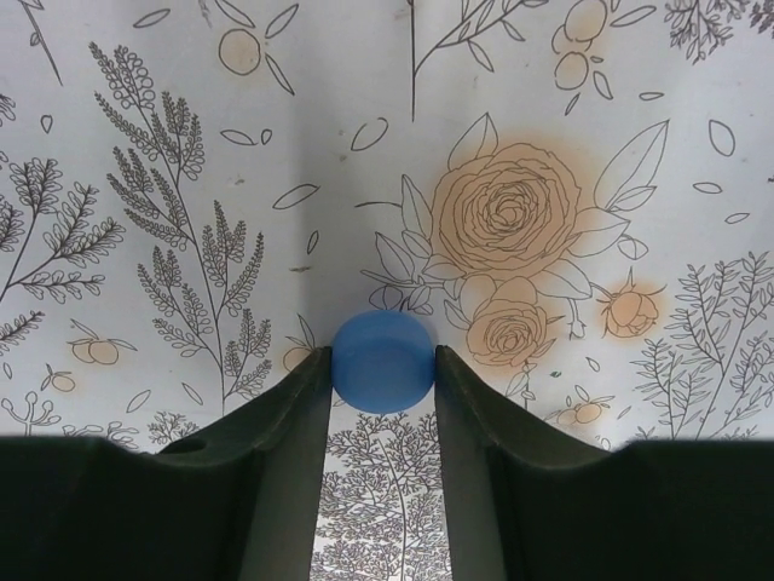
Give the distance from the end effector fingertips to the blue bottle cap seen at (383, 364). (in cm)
~1.2 centimeters
